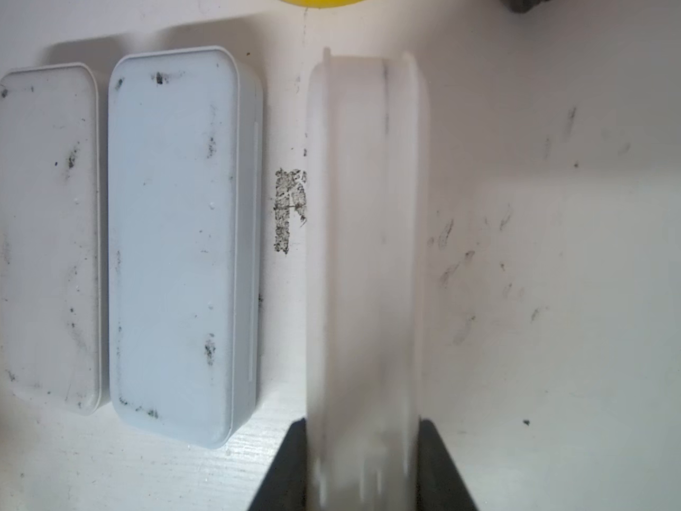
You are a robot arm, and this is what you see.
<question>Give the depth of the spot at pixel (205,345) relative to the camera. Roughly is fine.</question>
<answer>0.20 metres</answer>
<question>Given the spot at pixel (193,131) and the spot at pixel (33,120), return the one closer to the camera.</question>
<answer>the spot at pixel (193,131)</answer>
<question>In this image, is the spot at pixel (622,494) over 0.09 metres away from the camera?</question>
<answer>yes</answer>
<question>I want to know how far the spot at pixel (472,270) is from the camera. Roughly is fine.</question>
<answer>0.18 metres</answer>
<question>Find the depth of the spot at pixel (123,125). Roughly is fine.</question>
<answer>0.21 metres</answer>
